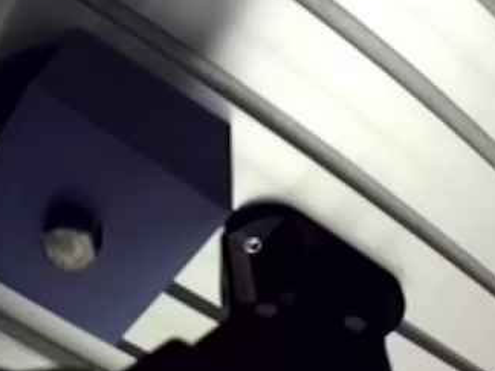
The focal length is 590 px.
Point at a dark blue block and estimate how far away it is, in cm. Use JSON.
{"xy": [113, 145], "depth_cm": 17.6}
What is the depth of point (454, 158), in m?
0.245
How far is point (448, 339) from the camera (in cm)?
29.5
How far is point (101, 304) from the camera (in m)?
0.205
